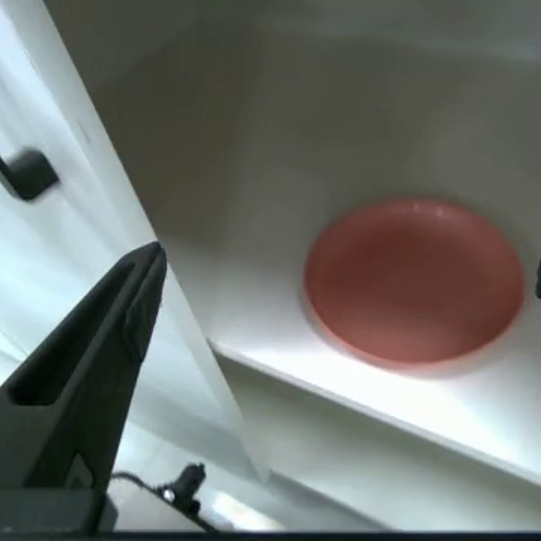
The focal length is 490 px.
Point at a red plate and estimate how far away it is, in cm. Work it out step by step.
Pixel: (411, 275)
Endpoints: (309, 300), (517, 262)
Span in pixels = sqrt((517 - 309)^2 + (300 - 262)^2) = 211 px
True span ≈ 15.6 cm
Distance = focal length * true span / span in pixels = 490 * 15.6 / 211 = 36.2 cm
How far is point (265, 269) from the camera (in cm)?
39.8
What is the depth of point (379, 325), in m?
0.35
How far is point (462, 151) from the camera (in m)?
0.45
